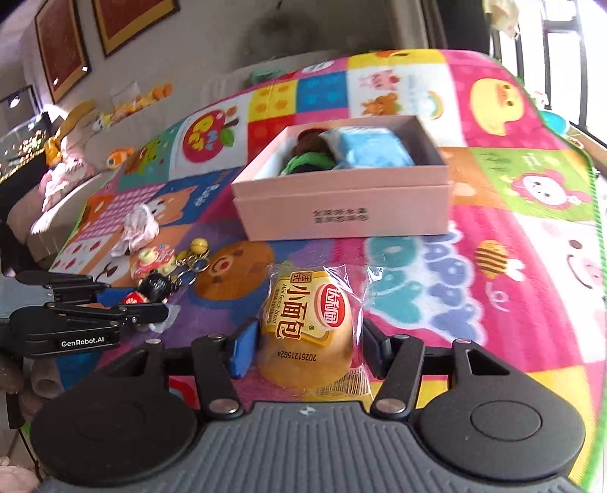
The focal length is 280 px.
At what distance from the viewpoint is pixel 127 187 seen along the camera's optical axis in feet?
1.947

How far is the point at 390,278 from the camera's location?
214mm

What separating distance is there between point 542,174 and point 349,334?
1.364 ft

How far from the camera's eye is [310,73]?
49.1 cm

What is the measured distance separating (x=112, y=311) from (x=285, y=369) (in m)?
0.149

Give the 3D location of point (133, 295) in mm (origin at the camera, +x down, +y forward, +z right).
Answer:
(35, 218, -155)

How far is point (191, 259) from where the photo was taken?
28.8 cm

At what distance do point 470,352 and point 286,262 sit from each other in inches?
7.47

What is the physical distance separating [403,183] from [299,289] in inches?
5.75

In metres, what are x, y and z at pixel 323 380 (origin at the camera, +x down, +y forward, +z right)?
(0.053, 0.112, 0.007)

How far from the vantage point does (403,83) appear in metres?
0.419

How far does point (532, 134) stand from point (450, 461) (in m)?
0.570

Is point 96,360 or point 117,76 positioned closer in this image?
point 96,360

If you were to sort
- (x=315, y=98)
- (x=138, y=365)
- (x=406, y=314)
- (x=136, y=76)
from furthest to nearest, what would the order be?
(x=136, y=76), (x=315, y=98), (x=406, y=314), (x=138, y=365)

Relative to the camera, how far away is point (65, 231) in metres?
1.059

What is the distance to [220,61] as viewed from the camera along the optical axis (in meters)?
1.152

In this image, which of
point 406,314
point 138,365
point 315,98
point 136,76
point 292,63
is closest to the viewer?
point 138,365

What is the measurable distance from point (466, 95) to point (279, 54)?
3.165 feet

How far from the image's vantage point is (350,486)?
34 millimetres

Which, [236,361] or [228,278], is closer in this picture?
[236,361]

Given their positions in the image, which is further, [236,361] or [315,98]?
[315,98]

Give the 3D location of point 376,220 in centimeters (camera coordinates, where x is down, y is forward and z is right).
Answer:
(-3.2, 24.3, 6.1)

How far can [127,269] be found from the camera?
0.314m
